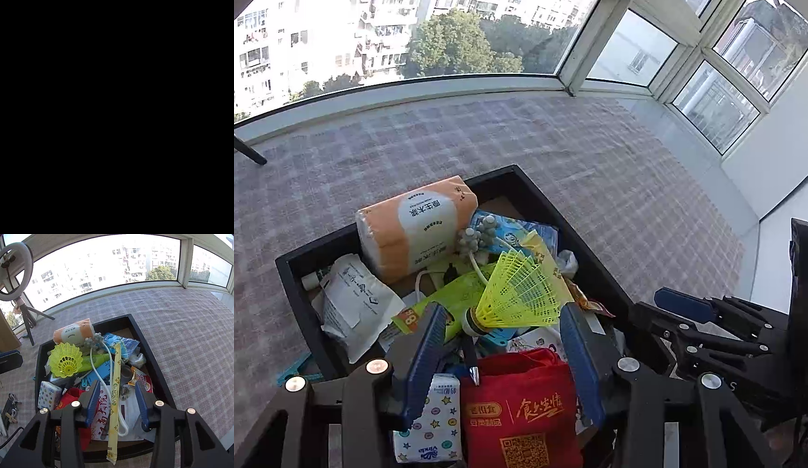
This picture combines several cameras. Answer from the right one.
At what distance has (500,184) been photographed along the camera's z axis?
0.392 m

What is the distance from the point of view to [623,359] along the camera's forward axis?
0.259ft

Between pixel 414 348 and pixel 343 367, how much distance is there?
0.187m

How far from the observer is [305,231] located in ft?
0.892

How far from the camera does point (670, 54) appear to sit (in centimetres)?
99.1

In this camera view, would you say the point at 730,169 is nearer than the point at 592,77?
No

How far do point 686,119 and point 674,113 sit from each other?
0.065 m

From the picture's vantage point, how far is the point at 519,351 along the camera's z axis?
0.241 meters

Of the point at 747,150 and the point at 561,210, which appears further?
the point at 747,150

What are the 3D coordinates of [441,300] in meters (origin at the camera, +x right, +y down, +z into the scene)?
(-0.072, 0.060, 0.252)

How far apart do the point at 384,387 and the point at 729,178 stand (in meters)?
1.435

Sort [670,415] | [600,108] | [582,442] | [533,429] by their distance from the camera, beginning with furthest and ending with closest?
[600,108] → [582,442] → [533,429] → [670,415]

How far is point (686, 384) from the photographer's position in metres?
0.069

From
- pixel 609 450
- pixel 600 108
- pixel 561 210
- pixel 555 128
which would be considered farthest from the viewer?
pixel 600 108

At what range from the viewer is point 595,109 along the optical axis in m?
0.749

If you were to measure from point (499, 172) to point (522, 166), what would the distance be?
0.110 meters

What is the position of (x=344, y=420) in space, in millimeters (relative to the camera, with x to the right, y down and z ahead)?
(-42, 45, 50)

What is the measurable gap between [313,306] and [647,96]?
4.487ft

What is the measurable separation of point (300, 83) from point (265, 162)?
0.457ft

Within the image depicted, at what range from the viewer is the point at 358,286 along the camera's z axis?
0.230 metres

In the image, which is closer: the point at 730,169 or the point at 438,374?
the point at 438,374

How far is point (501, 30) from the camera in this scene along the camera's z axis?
491 millimetres

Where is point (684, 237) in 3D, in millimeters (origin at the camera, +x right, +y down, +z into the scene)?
(365, 7, 578)
